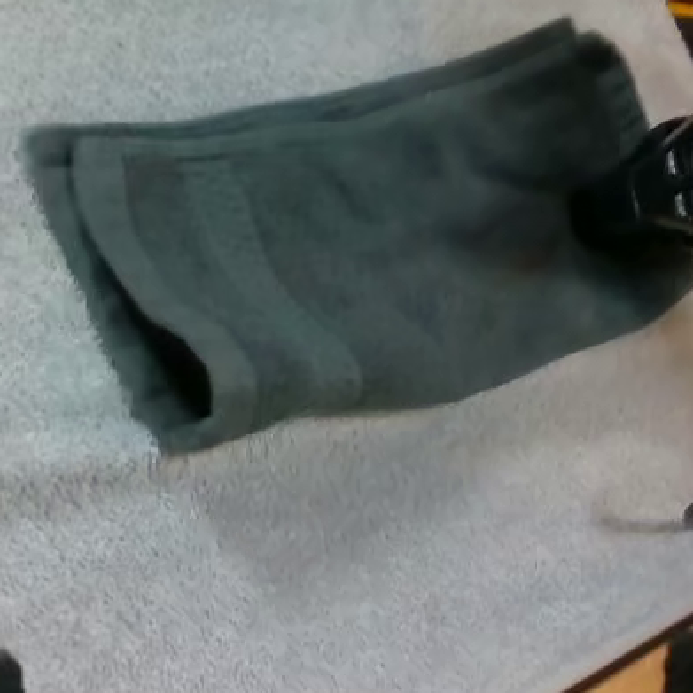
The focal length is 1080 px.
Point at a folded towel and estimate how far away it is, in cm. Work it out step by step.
Location: (381, 291)
Endpoints: (338, 92), (404, 410)
Span in pixels = √((404 − 338)² + (410 − 92)²) = 325 px
Physical span ≈ 15.0 cm
Distance from the camera = focal length × physical span / span in pixels = 1080 × 15.0 / 325 = 49.8 cm
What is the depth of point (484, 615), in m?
0.450
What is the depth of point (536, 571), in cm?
47.4
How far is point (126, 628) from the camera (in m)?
0.361
